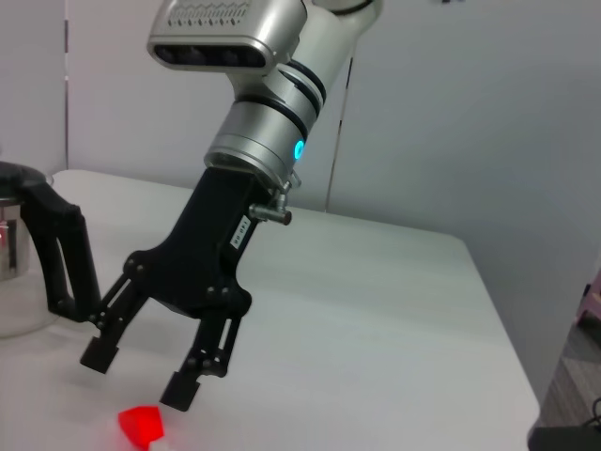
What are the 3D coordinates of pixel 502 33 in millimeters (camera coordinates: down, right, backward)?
(-257, 272, -755)

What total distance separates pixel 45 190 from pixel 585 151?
0.70 m

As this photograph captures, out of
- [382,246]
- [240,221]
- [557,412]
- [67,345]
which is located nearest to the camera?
[240,221]

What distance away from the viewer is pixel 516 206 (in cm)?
83.6

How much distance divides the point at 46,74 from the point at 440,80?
530 mm

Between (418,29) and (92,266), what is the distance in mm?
539

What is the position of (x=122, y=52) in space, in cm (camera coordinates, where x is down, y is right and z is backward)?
(-24.5, -23.7, -79.6)

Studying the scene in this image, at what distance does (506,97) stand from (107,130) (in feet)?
1.85

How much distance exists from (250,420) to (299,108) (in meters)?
0.22

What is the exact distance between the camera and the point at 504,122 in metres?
0.79

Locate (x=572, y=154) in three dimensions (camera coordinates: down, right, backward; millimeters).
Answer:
(-104, 386, -803)

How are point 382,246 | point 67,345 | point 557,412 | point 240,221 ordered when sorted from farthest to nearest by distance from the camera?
1. point 557,412
2. point 382,246
3. point 67,345
4. point 240,221

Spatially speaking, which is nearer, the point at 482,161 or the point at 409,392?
the point at 409,392

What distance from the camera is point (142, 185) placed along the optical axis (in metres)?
0.83

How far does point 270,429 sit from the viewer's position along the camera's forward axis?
39.6cm

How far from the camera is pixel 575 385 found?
192.0cm

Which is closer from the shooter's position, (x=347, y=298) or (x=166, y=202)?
(x=347, y=298)

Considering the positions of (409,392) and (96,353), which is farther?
(409,392)

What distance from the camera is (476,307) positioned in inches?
24.59

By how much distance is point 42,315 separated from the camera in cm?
47.9

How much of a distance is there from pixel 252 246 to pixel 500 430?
1.142ft

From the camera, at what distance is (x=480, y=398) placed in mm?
468

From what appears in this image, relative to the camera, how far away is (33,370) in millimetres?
419
